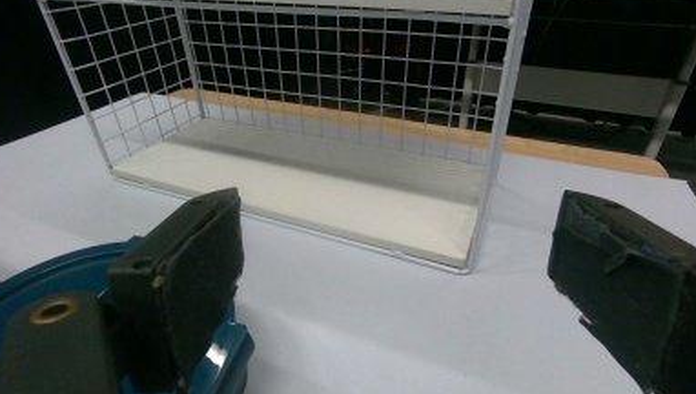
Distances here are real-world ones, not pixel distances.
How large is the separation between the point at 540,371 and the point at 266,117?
0.45 m

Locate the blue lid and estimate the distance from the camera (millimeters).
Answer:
[26, 290], 216 millimeters

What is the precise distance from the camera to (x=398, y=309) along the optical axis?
0.944 ft

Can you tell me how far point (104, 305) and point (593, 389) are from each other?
26.8cm

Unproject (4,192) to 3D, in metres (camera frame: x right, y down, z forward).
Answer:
(-0.369, -0.005, 0.431)

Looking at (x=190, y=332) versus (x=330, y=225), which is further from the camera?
(x=330, y=225)

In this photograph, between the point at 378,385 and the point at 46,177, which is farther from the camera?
the point at 46,177

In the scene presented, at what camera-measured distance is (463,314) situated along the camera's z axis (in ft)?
0.93

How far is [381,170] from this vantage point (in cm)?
42.6

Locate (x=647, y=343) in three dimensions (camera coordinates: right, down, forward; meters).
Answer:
(0.051, 0.025, 0.066)

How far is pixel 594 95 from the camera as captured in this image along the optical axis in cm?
151.0

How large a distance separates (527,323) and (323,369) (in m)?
0.14

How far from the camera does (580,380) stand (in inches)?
9.32

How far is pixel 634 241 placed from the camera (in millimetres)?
68

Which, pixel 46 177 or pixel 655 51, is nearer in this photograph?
pixel 46 177

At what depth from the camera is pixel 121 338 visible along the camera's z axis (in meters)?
0.06

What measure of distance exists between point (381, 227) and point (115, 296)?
289 mm

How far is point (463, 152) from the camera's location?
47.3cm
